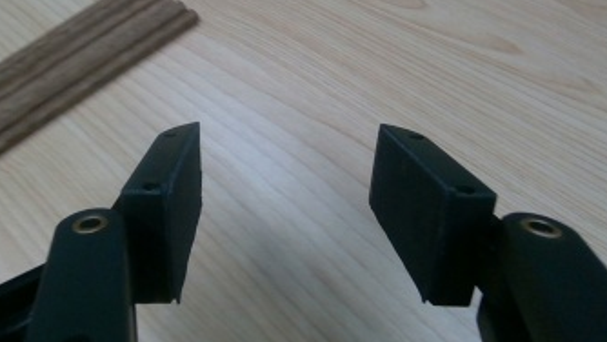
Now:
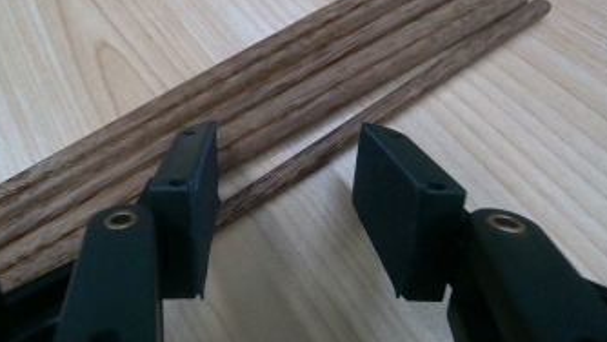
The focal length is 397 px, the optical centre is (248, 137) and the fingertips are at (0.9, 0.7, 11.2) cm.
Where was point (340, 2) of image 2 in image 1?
[49, 33]
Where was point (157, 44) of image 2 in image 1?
out of view
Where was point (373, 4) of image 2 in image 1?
[73, 30]
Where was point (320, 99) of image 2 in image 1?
[24, 101]
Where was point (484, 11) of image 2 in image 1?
[151, 21]
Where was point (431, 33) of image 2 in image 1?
[112, 43]
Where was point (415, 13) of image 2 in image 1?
[103, 31]
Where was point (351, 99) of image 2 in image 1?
[47, 99]
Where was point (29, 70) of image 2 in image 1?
out of view
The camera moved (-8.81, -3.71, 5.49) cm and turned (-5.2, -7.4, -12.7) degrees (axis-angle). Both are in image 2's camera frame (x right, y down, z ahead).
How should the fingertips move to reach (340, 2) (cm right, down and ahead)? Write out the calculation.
Match in image 1: (49, 33)
Lens distortion: small
Corrected for the turn = (49, 33) rotated by (5.2, 7.4, 12.7) degrees = (134, -35)
Parallax in x = 134 − 340 = -206 px
Pixels from centre = 134 − 248 = -114 px
Depth = (focal length × move right − pixels from centre × move ahead) / parallax = (397 × (-8.81) − (-114) × 5.49) / (-206) = (-3497.57 − (-625.86)) / (-206) = -2871.71 / (-206) = 13.9 cm
Right of the camera = (x − centre x) × depth / focal length = (340 − 248) × 13.9 / 397 = 3.2 cm
Down from the camera = (y − centre y) × depth / focal length = (2 − 137) × 13.9 / 397 = -4.7 cm
From the fingertips = (right, down, depth) − fingertips = (3.2, -4.7, 13.9) − (0.9, 0.7, 11.2) = (2.3, -5.4, 2.7) cm
Between the fingers? no
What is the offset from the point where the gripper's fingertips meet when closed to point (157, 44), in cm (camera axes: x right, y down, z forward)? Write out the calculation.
Match in image 1: out of view, so can't triangulate
Depth by eye ≈ 13.7 cm
Right of the camera = (x − centre x) × depth / focal length = (157 − 248) × 13.7 / 397 = -3.1 cm
Down from the camera = (y − centre y) × depth / focal length = (44 − 137) × 13.7 / 397 = -3.2 cm
From the fingertips = (right, down, depth) − fingertips = (-3.1, -3.2, 13.7) − (0.9, 0.7, 11.2) = (-4.0, -3.9, 2.5) cm
Between the fingers? no
